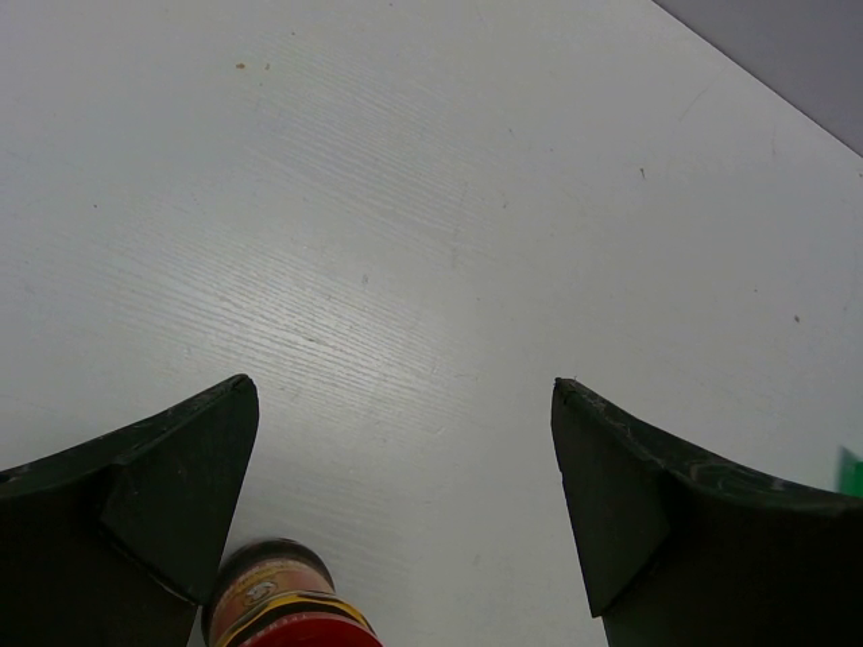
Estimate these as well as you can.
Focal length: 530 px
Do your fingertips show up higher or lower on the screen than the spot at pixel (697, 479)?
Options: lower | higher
higher

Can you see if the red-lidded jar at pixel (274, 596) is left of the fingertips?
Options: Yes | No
Yes

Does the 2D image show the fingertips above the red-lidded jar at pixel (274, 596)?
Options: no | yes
yes

